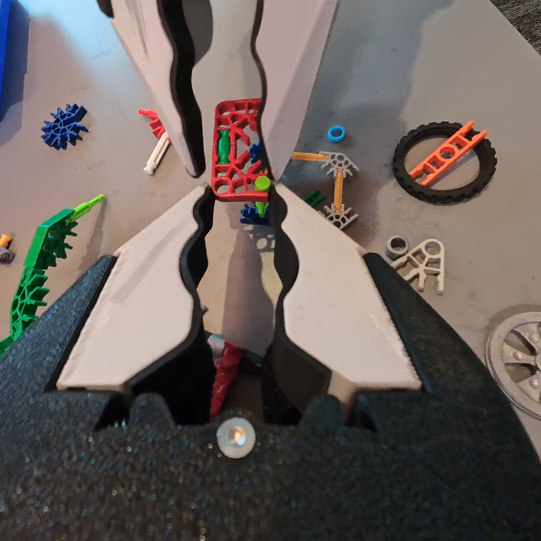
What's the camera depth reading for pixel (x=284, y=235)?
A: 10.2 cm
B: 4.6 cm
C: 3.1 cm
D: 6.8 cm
A
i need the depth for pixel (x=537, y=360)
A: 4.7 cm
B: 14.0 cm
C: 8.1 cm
B
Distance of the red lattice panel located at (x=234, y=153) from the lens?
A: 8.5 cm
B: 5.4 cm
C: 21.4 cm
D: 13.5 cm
D
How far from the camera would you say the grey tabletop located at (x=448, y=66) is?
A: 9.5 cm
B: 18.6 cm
B
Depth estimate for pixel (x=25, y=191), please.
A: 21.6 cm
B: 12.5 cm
A
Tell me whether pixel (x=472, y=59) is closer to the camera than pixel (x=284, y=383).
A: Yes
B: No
B
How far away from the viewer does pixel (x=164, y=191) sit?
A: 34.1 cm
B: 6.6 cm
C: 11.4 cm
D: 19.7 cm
D
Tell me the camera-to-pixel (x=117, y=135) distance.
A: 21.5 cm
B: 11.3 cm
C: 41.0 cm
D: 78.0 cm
A
